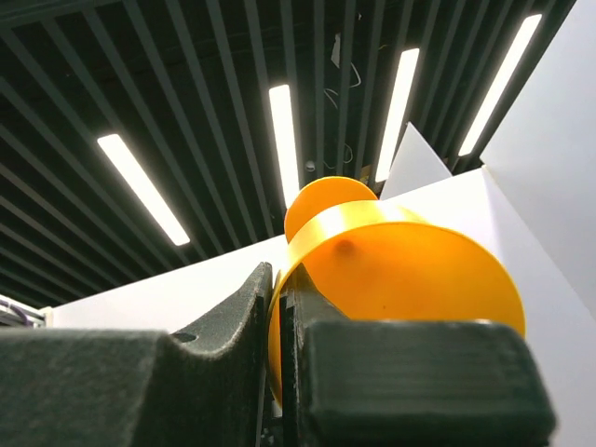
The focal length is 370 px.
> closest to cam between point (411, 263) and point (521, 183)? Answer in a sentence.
Point (411, 263) sits closer.
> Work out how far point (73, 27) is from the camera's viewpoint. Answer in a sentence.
Its depth is about 151 cm.
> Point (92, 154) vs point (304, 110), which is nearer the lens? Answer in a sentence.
Pretty sure it's point (92, 154).
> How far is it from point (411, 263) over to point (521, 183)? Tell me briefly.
Around 76 cm.
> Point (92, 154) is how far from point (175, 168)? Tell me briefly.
Looks like 47 cm.
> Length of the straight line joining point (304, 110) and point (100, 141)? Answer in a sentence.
I'd say 123 cm.
